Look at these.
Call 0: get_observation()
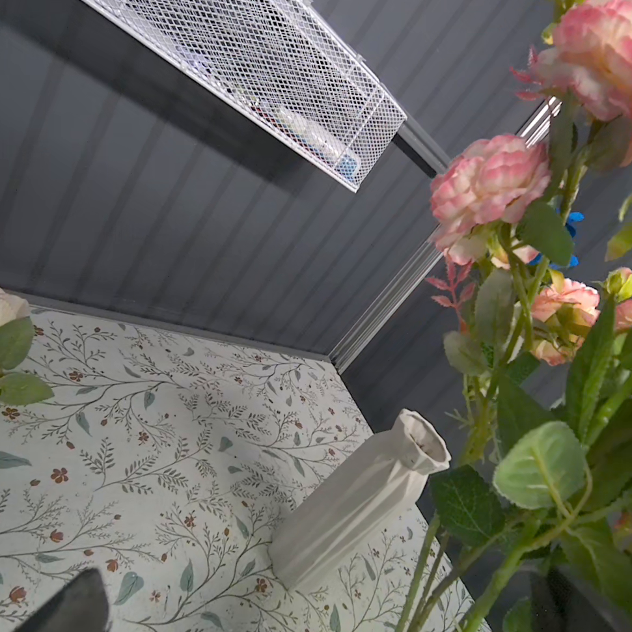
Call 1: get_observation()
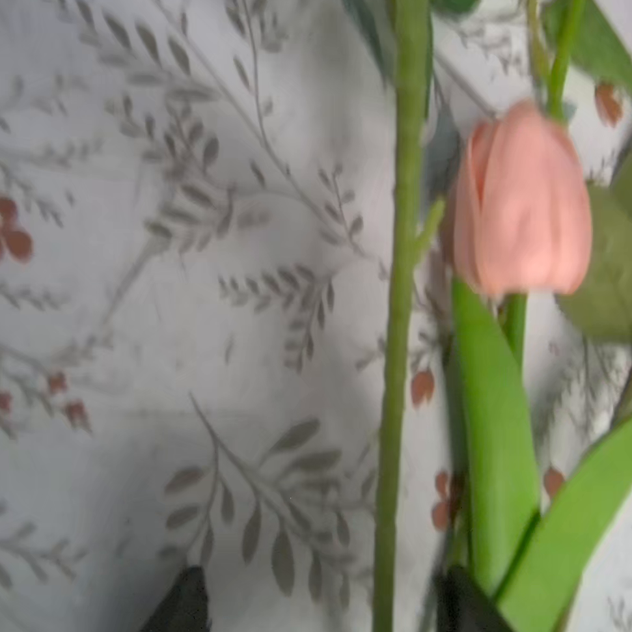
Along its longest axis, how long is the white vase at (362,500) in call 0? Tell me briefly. I'd put the white vase at (362,500) in call 0 at 24.6 cm.
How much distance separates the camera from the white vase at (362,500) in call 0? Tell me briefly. It's about 45.6 cm away.
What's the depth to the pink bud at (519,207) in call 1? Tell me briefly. About 10.4 cm.
